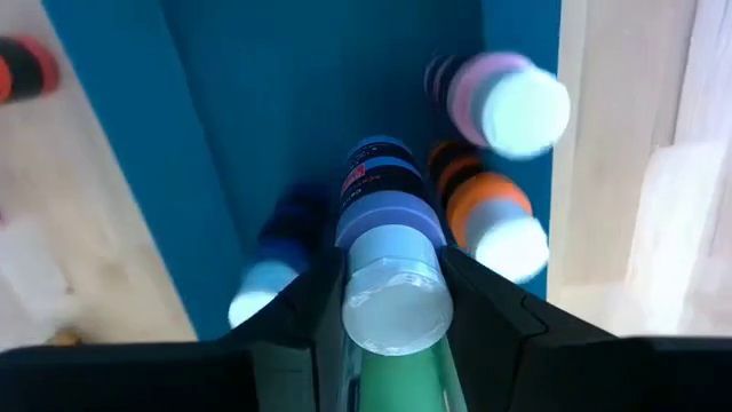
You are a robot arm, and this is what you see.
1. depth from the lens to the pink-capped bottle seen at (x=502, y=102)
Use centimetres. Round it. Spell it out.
twelve centimetres
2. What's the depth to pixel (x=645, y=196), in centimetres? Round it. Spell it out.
twenty-three centimetres
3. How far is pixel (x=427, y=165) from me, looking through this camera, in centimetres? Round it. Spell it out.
twenty-two centimetres
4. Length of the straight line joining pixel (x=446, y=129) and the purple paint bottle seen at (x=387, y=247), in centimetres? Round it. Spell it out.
fourteen centimetres
